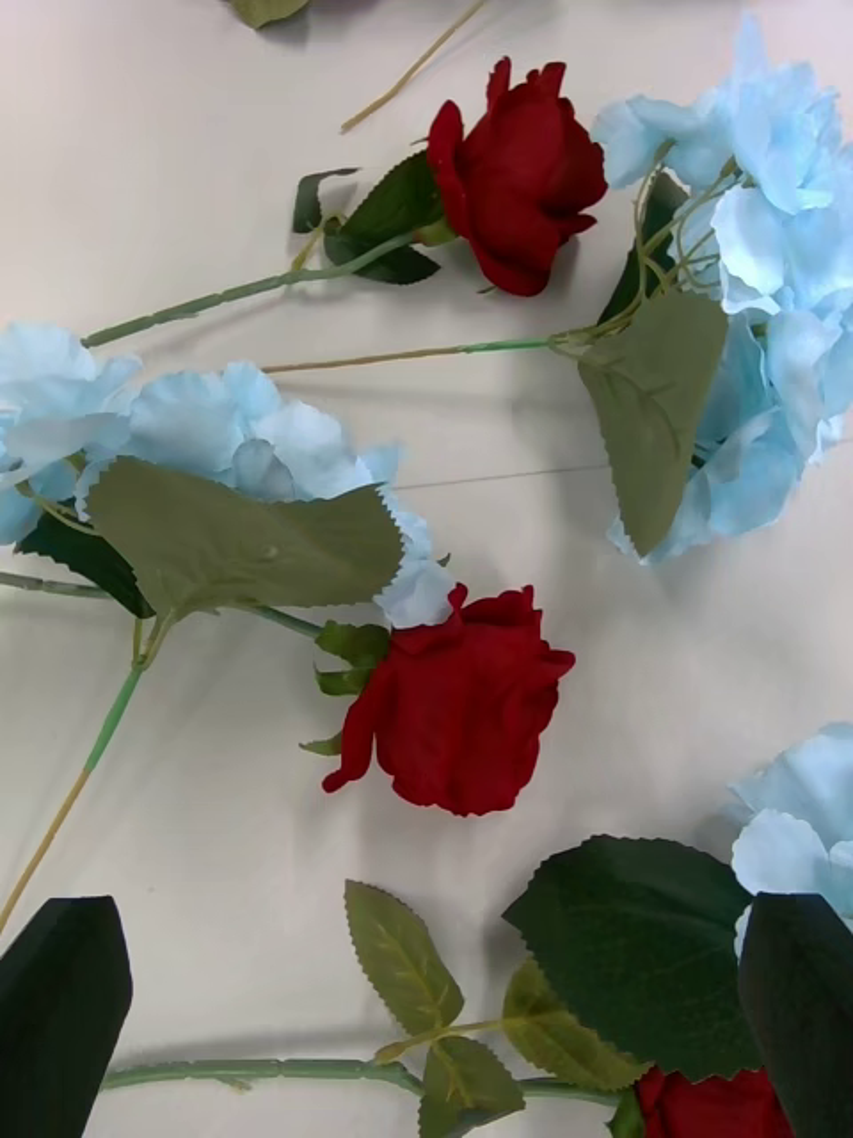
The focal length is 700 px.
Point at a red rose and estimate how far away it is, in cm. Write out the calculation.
Location: (471, 708)
Endpoints: (417, 804), (494, 597)
Apparent size = sqrt((494 - 417)^2 + (804 - 597)^2) = 221 px
True size ≈ 7.1 cm
Distance from the camera = focal length * true size / apparent size = 700 * 7.1 / 221 = 22.5 cm
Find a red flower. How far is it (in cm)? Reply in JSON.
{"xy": [747, 1105], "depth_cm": 21.2}
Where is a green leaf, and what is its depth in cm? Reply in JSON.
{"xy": [647, 950], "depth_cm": 20.3}
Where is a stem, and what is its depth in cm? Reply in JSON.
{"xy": [470, 13], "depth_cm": 39.5}
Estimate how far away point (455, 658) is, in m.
0.21
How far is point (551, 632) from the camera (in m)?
0.28
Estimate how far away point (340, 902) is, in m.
0.26
